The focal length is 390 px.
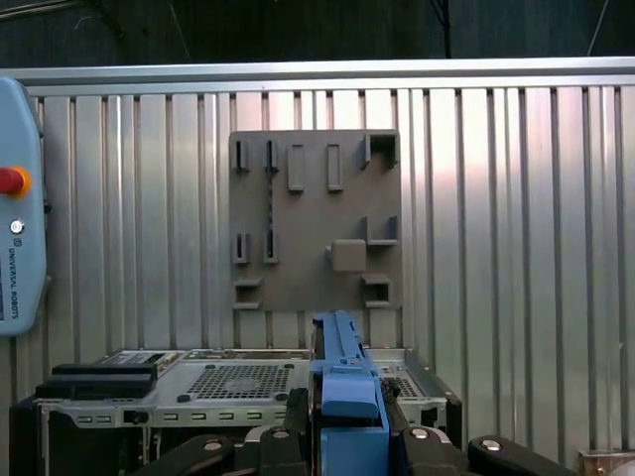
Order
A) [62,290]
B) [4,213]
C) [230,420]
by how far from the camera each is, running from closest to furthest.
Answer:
[230,420] → [4,213] → [62,290]

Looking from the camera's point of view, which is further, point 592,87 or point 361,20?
point 361,20

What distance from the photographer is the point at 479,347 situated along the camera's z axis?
0.481 meters

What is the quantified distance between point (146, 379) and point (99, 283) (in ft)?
0.642

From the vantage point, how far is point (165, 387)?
1.143 ft

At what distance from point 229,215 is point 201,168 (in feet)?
0.227

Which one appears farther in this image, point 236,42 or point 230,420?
point 236,42

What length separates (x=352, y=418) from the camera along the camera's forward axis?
0.123 metres

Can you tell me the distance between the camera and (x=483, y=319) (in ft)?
1.577

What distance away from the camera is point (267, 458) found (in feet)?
0.313

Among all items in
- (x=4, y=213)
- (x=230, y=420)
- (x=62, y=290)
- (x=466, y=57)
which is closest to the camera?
(x=230, y=420)

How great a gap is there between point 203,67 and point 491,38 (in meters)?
1.193

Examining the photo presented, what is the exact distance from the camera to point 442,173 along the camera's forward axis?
18.94 inches

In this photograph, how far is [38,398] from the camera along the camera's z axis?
323 mm

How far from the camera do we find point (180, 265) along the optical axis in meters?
0.478

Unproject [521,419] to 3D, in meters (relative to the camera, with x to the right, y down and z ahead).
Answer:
(0.252, 0.220, 0.481)

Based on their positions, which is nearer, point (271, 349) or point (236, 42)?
point (271, 349)

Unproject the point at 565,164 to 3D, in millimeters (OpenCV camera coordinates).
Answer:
(306, -97, 481)

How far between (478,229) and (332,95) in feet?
0.798

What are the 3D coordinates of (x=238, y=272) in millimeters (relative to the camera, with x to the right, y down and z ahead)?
(-95, 35, 469)

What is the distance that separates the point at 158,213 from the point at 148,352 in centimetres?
16.5

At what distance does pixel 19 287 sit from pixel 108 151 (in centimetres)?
18.5

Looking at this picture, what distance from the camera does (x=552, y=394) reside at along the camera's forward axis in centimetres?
48.1
